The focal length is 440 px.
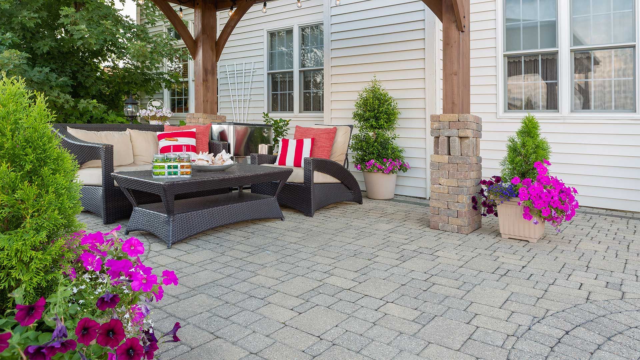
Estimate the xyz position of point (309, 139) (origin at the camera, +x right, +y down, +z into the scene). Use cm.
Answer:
(-12, -47, 519)

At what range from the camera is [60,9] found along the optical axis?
8.27 meters

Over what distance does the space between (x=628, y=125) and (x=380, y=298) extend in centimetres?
400

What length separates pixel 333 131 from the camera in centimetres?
526

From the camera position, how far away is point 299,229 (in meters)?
4.12

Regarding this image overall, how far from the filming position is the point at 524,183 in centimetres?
359

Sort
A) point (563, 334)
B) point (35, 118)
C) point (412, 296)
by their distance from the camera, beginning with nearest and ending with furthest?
1. point (35, 118)
2. point (563, 334)
3. point (412, 296)

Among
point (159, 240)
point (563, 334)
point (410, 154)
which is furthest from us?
point (410, 154)

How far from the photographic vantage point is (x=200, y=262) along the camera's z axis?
3068mm

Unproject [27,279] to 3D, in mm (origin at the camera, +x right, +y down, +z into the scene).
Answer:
(-793, 269, 1197)

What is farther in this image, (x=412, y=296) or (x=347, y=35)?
(x=347, y=35)

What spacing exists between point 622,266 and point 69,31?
907 centimetres

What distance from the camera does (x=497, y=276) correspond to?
9.19ft

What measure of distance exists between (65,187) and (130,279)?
34 centimetres

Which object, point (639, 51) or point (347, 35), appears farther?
point (347, 35)

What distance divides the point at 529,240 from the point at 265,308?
247cm

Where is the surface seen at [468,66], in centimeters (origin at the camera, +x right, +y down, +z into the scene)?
(137, -105, 408)

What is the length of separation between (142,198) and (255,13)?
4.79m

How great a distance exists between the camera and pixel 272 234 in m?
3.92

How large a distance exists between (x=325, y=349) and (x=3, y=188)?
1.28m

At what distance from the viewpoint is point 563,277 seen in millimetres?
2770

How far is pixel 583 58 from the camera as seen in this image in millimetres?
4988

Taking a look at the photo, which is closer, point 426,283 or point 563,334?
point 563,334
